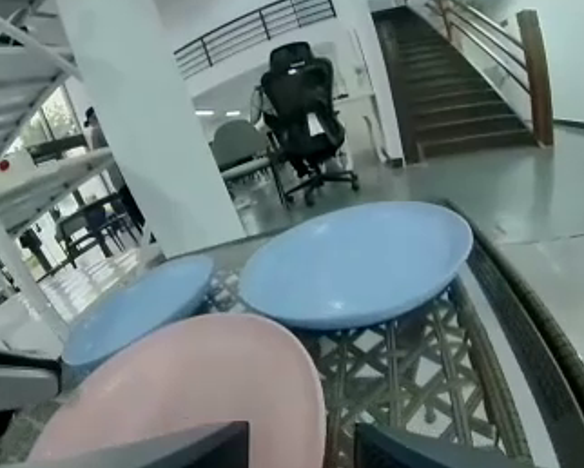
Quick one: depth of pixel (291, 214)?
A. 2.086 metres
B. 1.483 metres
A
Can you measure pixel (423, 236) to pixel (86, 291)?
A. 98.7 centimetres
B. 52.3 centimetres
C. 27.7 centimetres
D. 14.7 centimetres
A
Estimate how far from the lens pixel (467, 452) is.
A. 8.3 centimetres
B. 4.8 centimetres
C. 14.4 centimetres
B
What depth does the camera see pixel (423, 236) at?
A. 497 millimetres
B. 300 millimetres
B
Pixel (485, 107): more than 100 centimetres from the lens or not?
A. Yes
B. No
A
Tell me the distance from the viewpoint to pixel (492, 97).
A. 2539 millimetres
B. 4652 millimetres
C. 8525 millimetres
A
